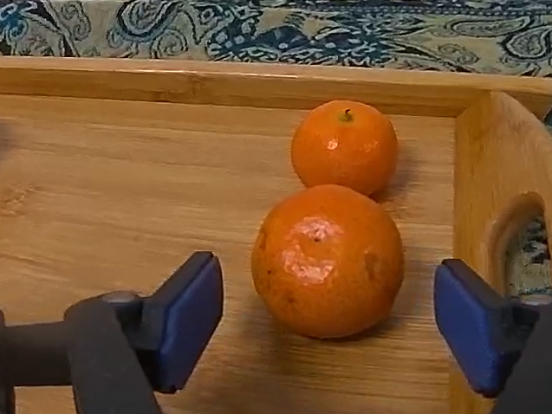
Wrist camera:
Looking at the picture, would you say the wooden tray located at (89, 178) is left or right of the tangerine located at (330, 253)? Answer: Left.
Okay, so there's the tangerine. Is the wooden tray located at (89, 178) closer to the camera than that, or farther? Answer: Farther.
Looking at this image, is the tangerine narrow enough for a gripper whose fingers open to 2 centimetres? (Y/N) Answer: N.
